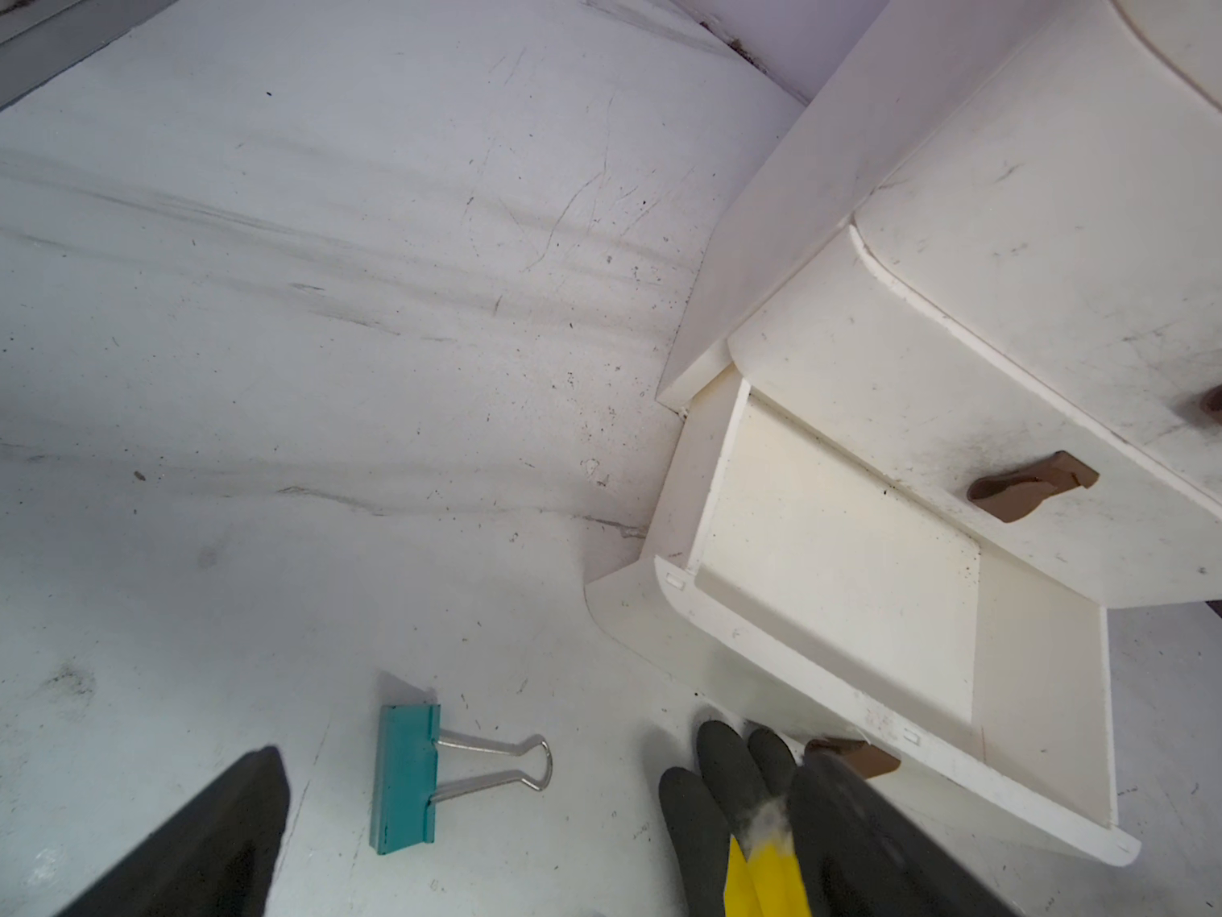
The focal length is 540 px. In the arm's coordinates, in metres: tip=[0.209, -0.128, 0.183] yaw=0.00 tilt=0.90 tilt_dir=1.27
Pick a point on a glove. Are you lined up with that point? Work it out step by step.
Glove: at (706, 820)
Going straight down, the gripper lands at: (422, 737)
Gap right in the image ≈ 0.122 m
Gap up in the image ≈ -0.032 m
Image right, in the arm's axes = (cos(yaw), sin(yaw)) = (cos(0.00), sin(0.00)) = (1.000, 0.000)
Image up, in the arm's axes = (-sin(yaw), cos(yaw)) = (0.000, 1.000)
Move = gap right × image right + gap up × image up = 0.122 × (1.000, 0.000) + (-0.032) × (0.000, 1.000) = (0.122, -0.032) m
Goal = tip + move = (0.209, -0.128) + (0.122, -0.032) = (0.331, -0.160) m
Distance to move = √(0.122² + (-0.032)²) = 0.126 m
Lined up (within 0.02 m)? 0.126 ≥ 0.02, so no
